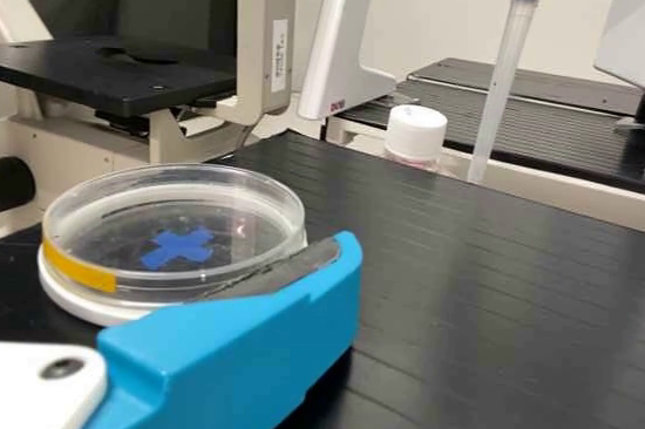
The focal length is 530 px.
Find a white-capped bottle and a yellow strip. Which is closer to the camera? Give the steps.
White-capped bottle: at (414, 130), depth ≈ 34.9 cm
Yellow strip: at (77, 267), depth ≈ 17.4 cm
Comparison: 17.4 < 34.9
Closer: yellow strip
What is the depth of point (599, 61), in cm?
58.2
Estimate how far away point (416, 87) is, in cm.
62.2
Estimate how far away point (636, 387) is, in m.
0.173
